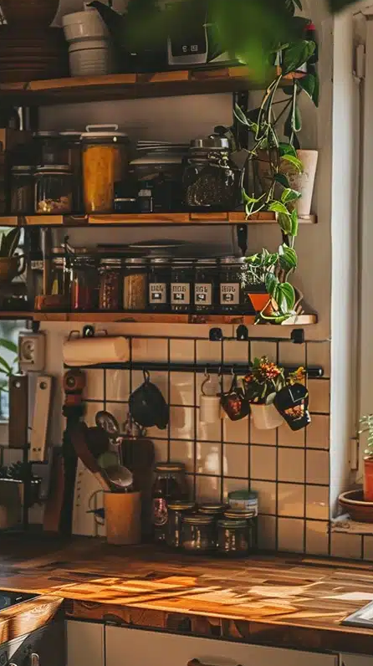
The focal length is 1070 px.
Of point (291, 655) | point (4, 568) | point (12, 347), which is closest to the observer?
point (291, 655)

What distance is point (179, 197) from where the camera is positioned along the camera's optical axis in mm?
2675

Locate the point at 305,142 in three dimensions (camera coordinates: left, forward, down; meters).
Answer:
(-0.30, 2.74, -0.49)

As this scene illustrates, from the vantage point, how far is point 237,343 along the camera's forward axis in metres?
2.82

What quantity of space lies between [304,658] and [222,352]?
93 cm

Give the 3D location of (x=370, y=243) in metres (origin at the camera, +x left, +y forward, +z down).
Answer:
(-0.49, 2.84, -0.24)

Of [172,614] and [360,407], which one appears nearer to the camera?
[172,614]

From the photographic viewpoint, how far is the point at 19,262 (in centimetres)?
301

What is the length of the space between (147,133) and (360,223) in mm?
623

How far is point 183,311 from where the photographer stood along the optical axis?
8.74ft

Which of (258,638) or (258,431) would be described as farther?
(258,431)

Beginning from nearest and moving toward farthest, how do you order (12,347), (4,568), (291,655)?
(291,655)
(4,568)
(12,347)

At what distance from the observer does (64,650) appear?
7.74 feet

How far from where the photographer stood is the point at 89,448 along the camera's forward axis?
2.91m

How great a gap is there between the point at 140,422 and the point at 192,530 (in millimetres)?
325

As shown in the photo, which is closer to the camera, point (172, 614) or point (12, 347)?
point (172, 614)

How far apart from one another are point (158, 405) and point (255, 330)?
12.9 inches

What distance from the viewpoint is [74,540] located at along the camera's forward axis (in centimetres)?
292

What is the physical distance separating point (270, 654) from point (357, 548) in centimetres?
61

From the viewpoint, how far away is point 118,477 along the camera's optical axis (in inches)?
113

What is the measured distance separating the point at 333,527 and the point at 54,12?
1.52 m

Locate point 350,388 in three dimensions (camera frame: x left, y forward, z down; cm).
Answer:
(-44, 285, 15)

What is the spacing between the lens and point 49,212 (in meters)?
2.78
